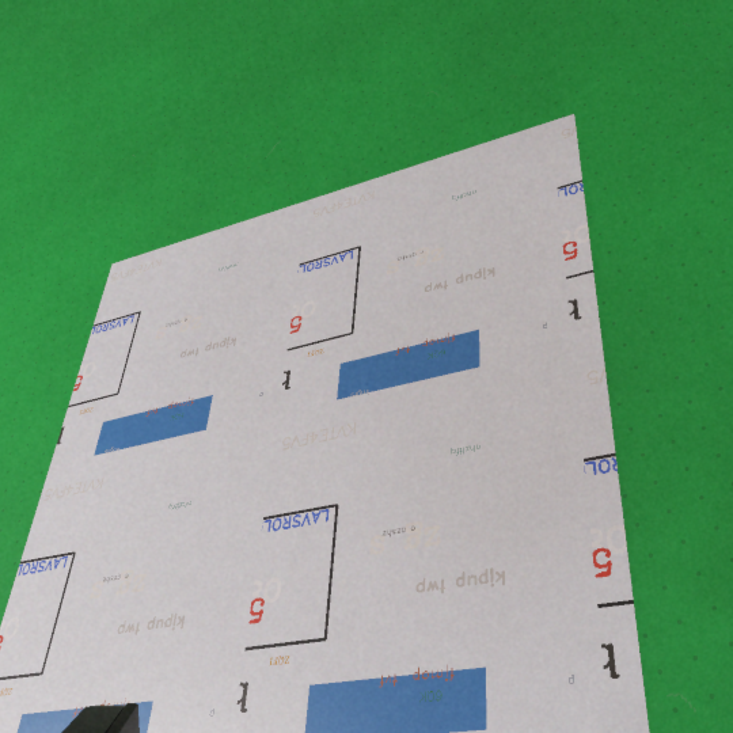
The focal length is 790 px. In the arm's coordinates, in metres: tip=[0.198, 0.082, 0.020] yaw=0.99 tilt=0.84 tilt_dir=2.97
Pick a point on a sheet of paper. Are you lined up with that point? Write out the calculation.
Sheet of paper: at (342, 475)
Where the gripper would land if lowered straight down: below the image
Gap right in the image ≈ -0.058 m
Gap up in the image ≈ 0.078 m
Image right, in the arm's axes = (cos(yaw), sin(yaw)) = (cos(0.99), sin(0.99)) = (0.549, 0.836)
Image up, in the arm's axes = (-sin(yaw), cos(yaw)) = (-0.836, 0.549)
Move = gap right × image right + gap up × image up = -0.058 × (0.549, 0.836) + 0.078 × (-0.836, 0.549) = (-0.097, -0.006) m
Goal = tip + move = (0.198, 0.082) + (-0.097, -0.006) = (0.101, 0.076) m
Distance to move = √((-0.097)² + (-0.006)²) = 0.097 m
Lined up (within 0.02 m)? 0.097 ≥ 0.02, so no
